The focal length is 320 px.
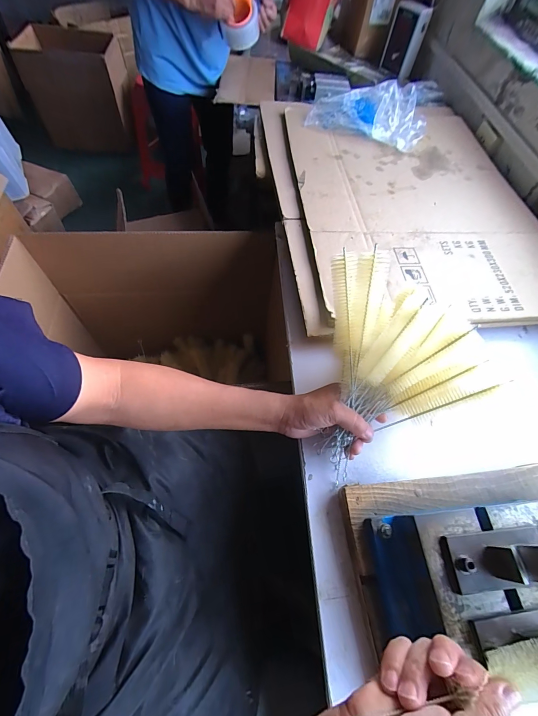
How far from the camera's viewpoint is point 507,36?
92.7 centimetres

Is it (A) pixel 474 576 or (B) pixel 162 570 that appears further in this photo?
(B) pixel 162 570

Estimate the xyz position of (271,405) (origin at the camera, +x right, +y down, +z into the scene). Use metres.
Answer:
(0.004, 0.064, 0.429)

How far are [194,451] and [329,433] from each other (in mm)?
225

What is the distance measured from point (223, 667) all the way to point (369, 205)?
0.856m

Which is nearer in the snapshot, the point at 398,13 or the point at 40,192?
the point at 398,13

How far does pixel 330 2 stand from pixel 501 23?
627mm

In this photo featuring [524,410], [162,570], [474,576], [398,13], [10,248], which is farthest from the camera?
[398,13]

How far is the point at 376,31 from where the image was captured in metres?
1.246

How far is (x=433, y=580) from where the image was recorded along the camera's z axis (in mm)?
317

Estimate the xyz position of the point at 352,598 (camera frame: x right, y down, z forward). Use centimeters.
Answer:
(10.1, 29.1, 38.4)

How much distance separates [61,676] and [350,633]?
291 mm

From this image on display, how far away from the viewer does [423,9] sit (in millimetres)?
1096

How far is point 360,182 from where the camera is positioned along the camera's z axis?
29.76 inches

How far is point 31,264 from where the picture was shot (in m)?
0.792

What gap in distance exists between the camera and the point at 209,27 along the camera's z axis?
2.956 feet

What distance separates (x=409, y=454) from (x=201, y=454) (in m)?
0.327

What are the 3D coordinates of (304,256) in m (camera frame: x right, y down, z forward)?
(0.069, -0.196, 0.616)

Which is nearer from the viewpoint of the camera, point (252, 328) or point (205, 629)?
point (205, 629)

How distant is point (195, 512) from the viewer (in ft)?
1.658

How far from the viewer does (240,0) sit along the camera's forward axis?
874mm

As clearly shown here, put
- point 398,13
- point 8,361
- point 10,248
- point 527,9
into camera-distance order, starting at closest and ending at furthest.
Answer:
point 8,361, point 10,248, point 527,9, point 398,13

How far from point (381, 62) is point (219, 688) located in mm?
1826
